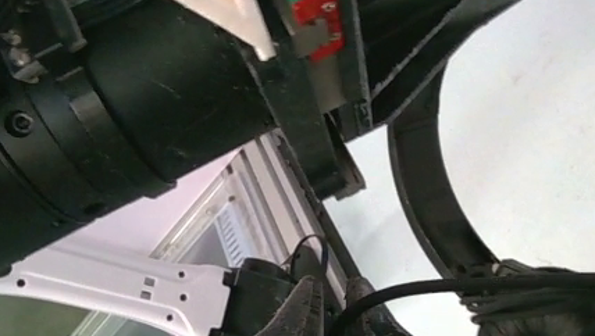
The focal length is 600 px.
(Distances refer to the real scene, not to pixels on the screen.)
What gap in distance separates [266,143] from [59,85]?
65.7cm

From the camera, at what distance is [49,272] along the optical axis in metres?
0.44

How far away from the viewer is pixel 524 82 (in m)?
0.54

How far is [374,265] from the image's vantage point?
0.59 m

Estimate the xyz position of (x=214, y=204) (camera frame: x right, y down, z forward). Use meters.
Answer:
(-0.112, 0.052, 0.824)

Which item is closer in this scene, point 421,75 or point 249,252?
point 421,75

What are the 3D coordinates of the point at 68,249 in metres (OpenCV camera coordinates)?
(-0.170, 0.062, 0.454)

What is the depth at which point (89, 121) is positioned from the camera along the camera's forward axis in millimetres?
136

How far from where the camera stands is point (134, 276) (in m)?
0.46

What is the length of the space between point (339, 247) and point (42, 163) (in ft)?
1.68

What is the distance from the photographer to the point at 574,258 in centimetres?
44.6

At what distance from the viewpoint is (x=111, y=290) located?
1.487 feet

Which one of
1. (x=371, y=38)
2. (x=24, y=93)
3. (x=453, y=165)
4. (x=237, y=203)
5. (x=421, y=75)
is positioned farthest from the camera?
(x=237, y=203)

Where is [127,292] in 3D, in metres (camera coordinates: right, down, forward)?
(-0.129, 0.095, 0.457)

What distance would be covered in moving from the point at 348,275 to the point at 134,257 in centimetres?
23.1

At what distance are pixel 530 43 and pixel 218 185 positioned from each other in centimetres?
45.0

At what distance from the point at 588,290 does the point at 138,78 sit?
13.4cm

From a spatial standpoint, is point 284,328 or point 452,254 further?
point 452,254

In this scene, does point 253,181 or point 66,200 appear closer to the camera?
point 66,200

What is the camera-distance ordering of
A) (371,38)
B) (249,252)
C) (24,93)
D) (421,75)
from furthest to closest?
1. (249,252)
2. (421,75)
3. (371,38)
4. (24,93)

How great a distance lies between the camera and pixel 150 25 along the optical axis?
0.14m

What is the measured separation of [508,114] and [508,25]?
0.10 m

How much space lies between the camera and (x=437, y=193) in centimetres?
23.1
